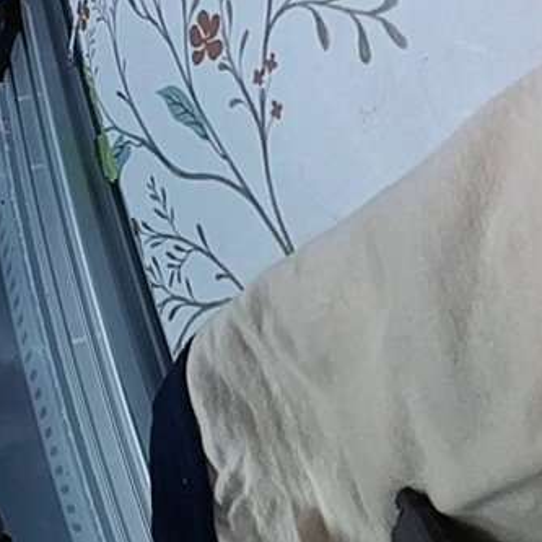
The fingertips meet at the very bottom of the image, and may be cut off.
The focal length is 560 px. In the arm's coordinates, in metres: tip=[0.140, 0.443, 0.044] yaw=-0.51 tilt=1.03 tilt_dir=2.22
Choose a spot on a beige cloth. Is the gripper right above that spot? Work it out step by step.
Beige cloth: at (489, 345)
Where the gripper would land: (314, 491)
Error right in the picture ≈ 0.036 m
Error up in the picture ≈ 0.038 m
Picture right, in the arm's axes = (cos(yaw), sin(yaw)) = (cos(-0.51), sin(-0.51)) = (0.873, -0.488)
Picture up, in the arm's axes = (-sin(yaw), cos(yaw)) = (0.488, 0.873)
Move = error right × picture right + error up × picture up = 0.036 × (0.873, -0.488) + 0.038 × (0.488, 0.873) = (0.050, 0.016) m
New position = tip + move = (0.140, 0.443) + (0.050, 0.016) = (0.190, 0.459) m
Distance to move = √(0.050² + 0.016²) = 0.052 m
Lined up (within 0.02 m)? 0.052 ≥ 0.02, so no
